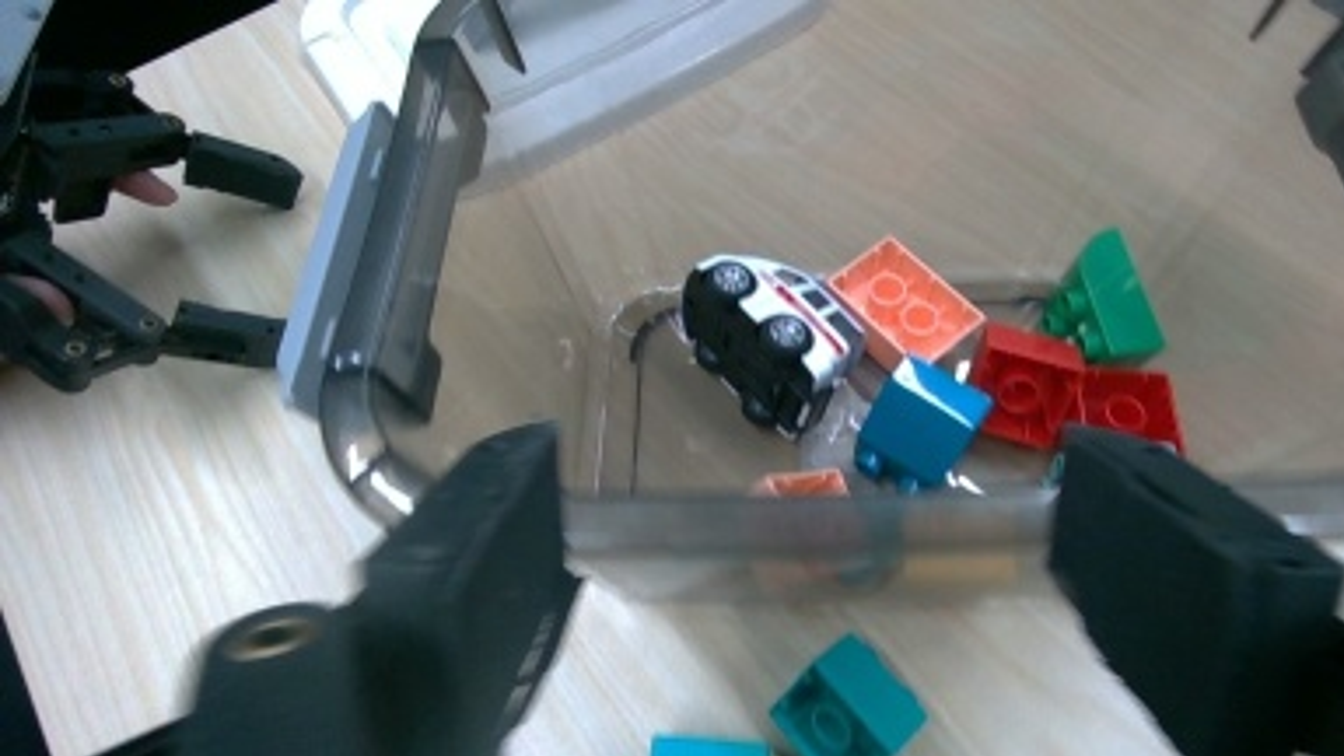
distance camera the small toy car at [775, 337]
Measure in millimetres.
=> ~239 millimetres.
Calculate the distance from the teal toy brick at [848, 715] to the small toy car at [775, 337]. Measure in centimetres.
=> ~11.3 centimetres.
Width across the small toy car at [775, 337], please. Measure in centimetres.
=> ~6.2 centimetres.
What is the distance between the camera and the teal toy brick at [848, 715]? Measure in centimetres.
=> ~21.0 centimetres.
